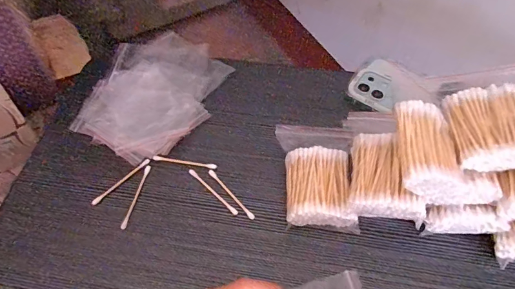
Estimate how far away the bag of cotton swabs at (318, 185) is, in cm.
36.3
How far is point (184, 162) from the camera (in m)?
0.390
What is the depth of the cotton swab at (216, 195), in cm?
37.7
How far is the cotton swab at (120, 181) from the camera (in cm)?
38.4
